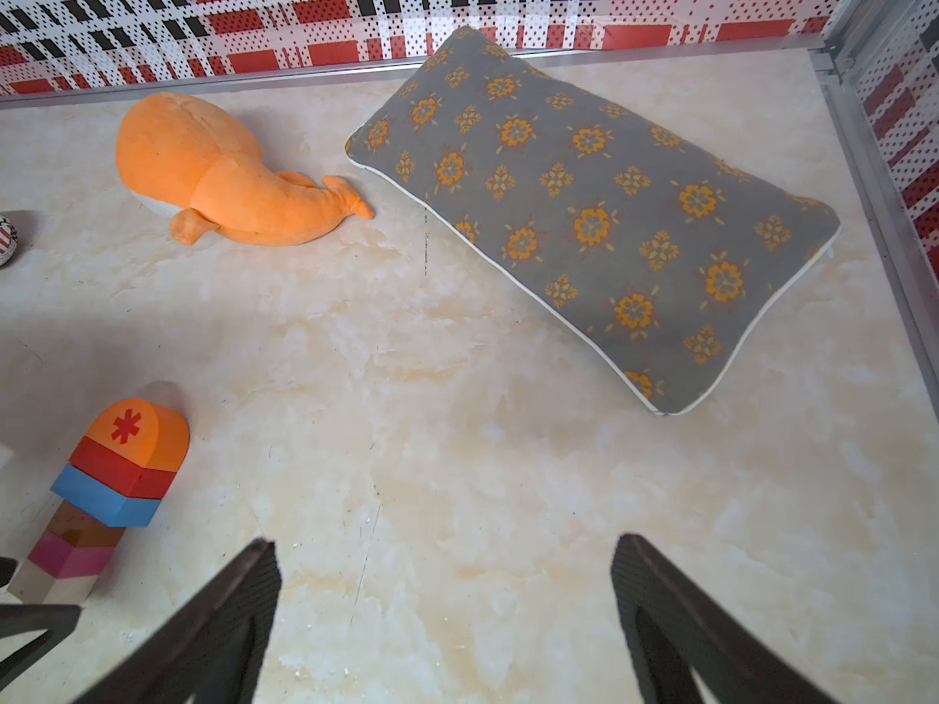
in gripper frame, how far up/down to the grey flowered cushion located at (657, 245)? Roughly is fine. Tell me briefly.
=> It's 3 centimetres up.
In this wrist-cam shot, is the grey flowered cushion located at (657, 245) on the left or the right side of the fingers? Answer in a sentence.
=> With the gripper as reference, the grey flowered cushion located at (657, 245) sits to the right.
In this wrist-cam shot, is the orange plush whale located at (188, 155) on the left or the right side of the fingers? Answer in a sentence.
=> With the gripper as reference, the orange plush whale located at (188, 155) sits to the left.
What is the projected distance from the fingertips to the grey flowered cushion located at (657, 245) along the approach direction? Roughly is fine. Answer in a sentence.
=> The forward distance from the fingertips along the gripper's pointing direction to the grey flowered cushion located at (657, 245) is 20 centimetres.
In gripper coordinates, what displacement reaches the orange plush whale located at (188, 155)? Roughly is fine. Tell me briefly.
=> Go 22 centimetres left, 7 centimetres up and 30 centimetres forward.
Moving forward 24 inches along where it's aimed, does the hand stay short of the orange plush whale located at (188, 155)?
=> No
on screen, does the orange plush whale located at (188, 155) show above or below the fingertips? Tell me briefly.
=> The orange plush whale located at (188, 155) appears above the fingertips in the camera image.
